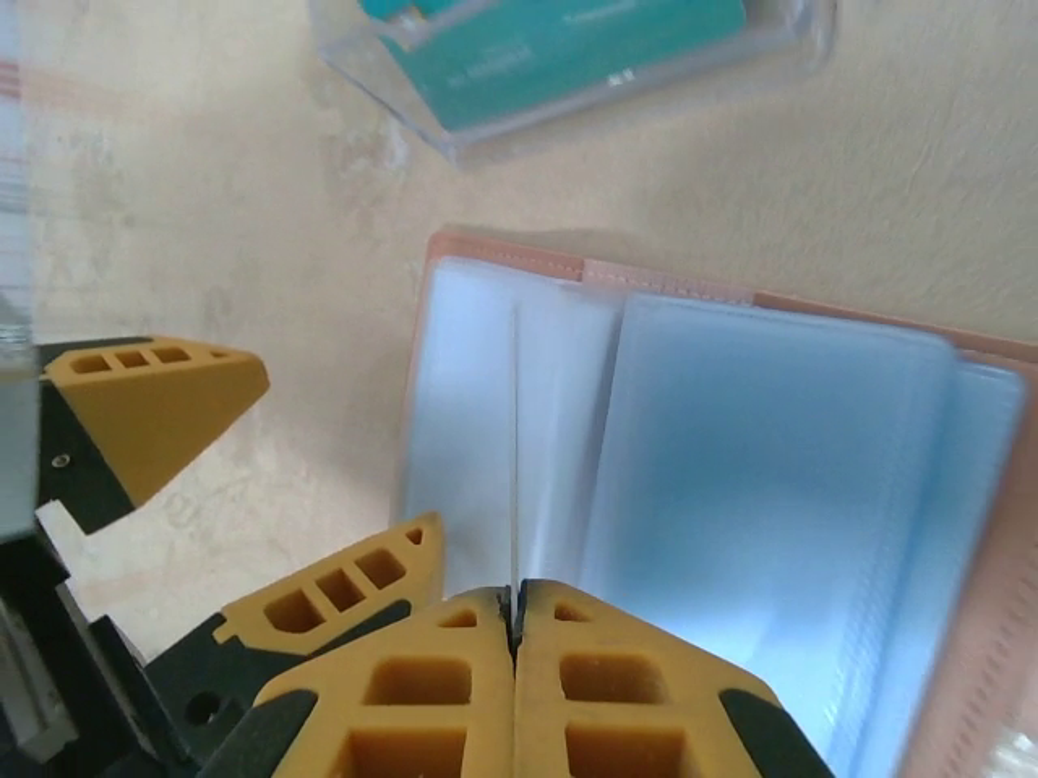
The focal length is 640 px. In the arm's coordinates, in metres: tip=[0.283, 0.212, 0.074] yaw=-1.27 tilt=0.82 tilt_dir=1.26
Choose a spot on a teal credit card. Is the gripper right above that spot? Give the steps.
Teal credit card: at (521, 55)
Going straight down, the gripper lands at: (687, 542)
Error right in the picture ≈ -0.035 m
Error up in the picture ≈ 0.106 m
Picture right, in the arm's axes = (cos(yaw), sin(yaw)) = (cos(-1.27), sin(-1.27)) = (0.296, -0.955)
Picture up, in the arm's axes = (-sin(yaw), cos(yaw)) = (0.955, 0.296)
Move = error right × picture right + error up × picture up = -0.035 × (0.296, -0.955) + 0.106 × (0.955, 0.296) = (0.091, 0.065) m
Goal = tip + move = (0.283, 0.212) + (0.091, 0.065) = (0.374, 0.277) m
Length of the move = √(0.091² + 0.065²) = 0.112 m
Lined up (within 0.02 m)? 0.112 ≥ 0.02, so no
